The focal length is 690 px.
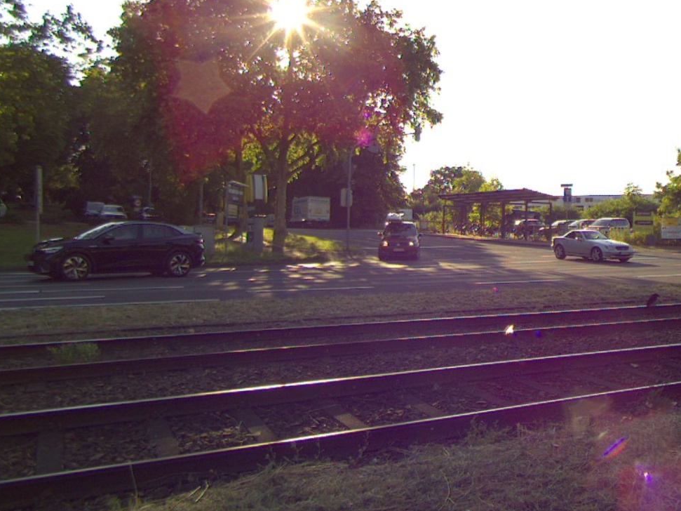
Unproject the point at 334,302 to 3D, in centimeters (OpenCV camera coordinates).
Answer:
(-7, 73, 1149)

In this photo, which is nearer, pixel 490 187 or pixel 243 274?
pixel 243 274

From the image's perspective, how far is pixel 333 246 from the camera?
34149 millimetres

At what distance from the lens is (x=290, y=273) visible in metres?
20.0

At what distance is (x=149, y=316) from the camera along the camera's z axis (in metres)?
10.2

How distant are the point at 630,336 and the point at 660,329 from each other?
1.01 meters

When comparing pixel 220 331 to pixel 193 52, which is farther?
pixel 193 52

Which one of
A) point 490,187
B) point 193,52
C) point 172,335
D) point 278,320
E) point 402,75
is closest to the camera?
point 172,335

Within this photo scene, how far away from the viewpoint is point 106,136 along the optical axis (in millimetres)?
51338

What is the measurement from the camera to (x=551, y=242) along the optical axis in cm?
3025

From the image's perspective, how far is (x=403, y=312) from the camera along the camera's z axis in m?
11.1

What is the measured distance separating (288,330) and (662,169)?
144ft

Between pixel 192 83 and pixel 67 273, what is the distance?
42.4ft

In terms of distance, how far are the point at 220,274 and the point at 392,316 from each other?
10213 mm

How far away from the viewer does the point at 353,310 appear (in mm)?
10855

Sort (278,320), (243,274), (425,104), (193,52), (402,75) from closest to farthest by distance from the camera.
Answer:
(278,320)
(243,274)
(193,52)
(402,75)
(425,104)

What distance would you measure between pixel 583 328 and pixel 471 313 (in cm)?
192

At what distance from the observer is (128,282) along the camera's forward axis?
16910 mm

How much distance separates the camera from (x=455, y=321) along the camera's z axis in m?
10.6

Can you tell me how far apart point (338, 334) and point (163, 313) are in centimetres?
257

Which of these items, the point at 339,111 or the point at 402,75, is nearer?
the point at 402,75

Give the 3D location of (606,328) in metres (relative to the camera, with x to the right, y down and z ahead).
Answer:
(3.87, 1.03, 9.70)

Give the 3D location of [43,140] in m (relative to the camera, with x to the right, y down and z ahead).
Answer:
(-24.60, -9.46, 62.29)
